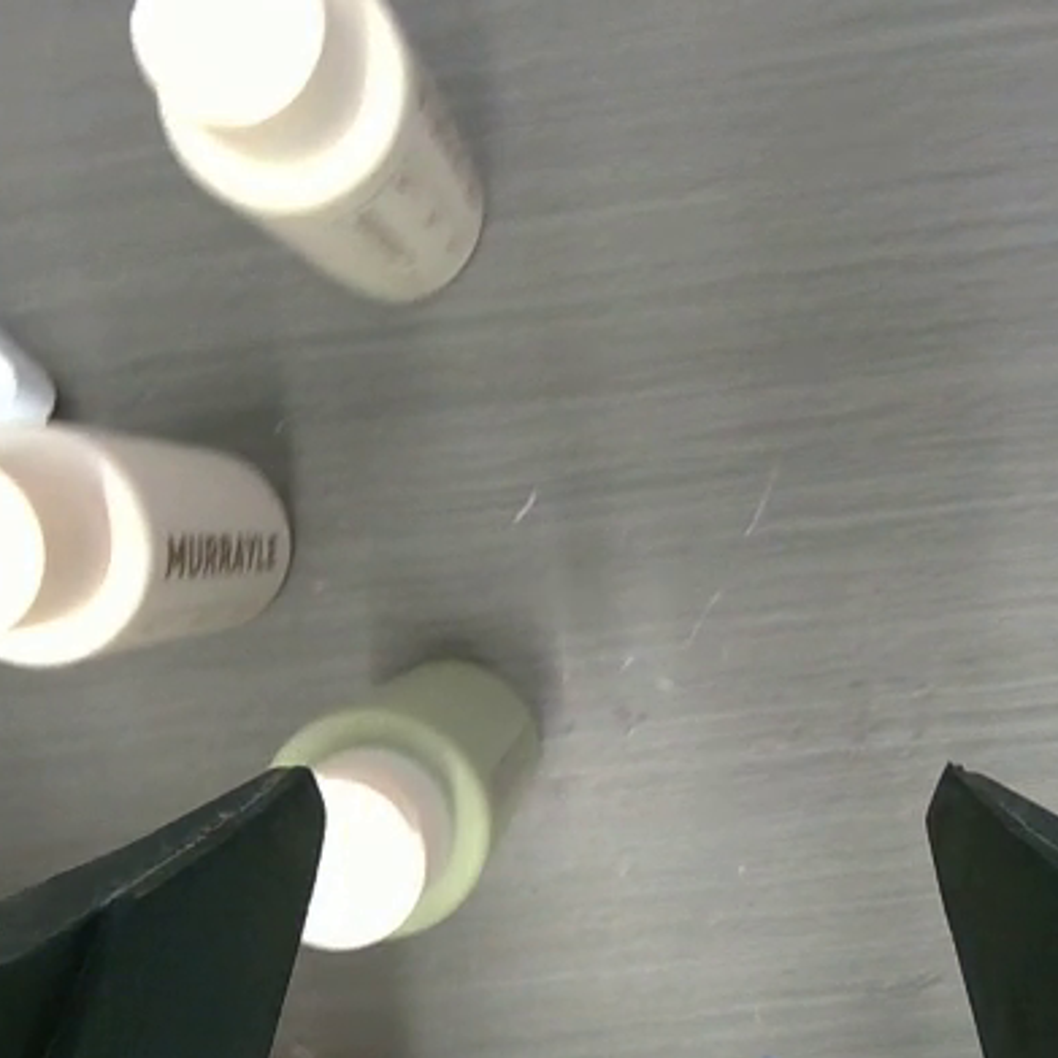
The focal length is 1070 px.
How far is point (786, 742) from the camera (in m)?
0.426
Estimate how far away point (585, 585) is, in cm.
42.1
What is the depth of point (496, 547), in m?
0.420
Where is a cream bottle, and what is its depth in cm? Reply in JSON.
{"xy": [301, 109], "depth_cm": 26.0}
